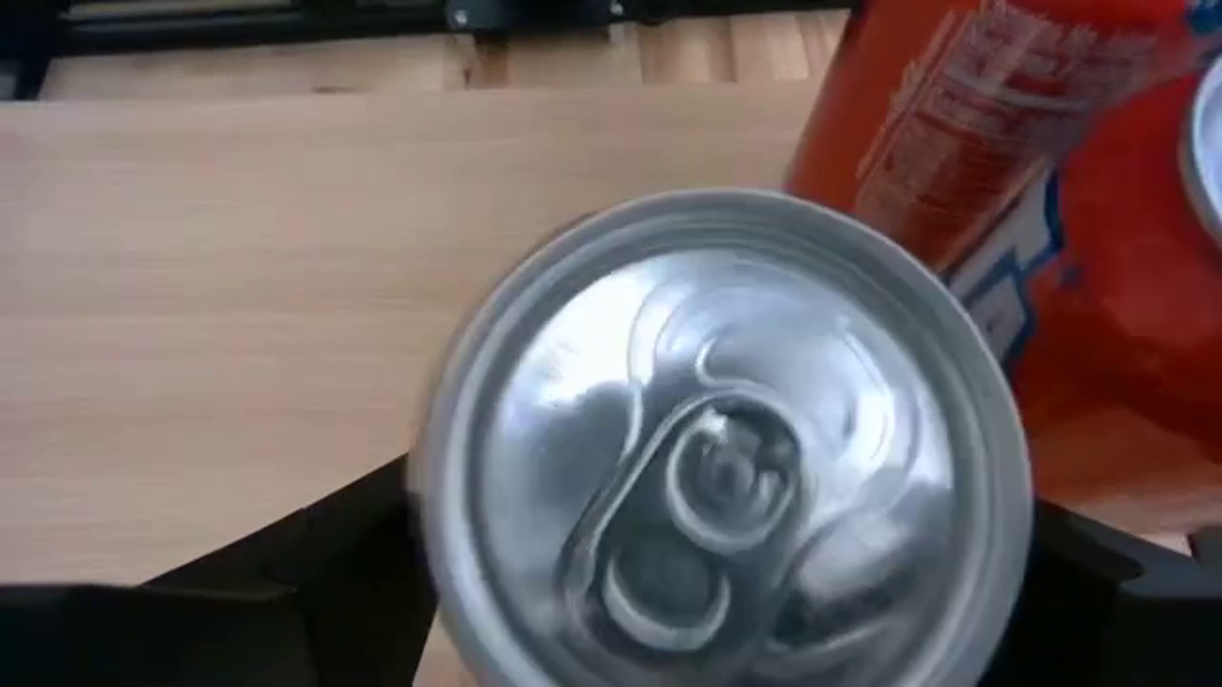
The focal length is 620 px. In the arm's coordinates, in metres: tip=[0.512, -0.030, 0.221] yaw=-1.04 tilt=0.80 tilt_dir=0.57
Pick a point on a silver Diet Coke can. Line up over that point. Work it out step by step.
Silver Diet Coke can: pixel (722, 437)
Going straight down, the gripper lands at: (663, 452)
Gap right in the picture ≈ 0.004 m
Gap up in the picture ≈ -0.011 m (measured in the arm's xy plane; from this camera angle, the point appears above the landing spot)
Picture right, in the arm's axes = (cos(yaw), sin(yaw)) = (cos(-1.04), sin(-1.04)) = (0.506, -0.862)
Picture up, in the arm's axes = (-sin(yaw), cos(yaw)) = (0.862, 0.506)
Move = gap right × picture right + gap up × picture up = 0.004 × (0.506, -0.862) + (-0.011) × (0.862, 0.506) = (-0.007, -0.009) m
New position = tip + move = (0.512, -0.030) + (-0.007, -0.009) = (0.505, -0.039) m
Distance to move = √((-0.007)² + (-0.009)²) = 0.011 m
Lined up to begin with (within 0.02 m)? 0.011 < 0.02, so yes
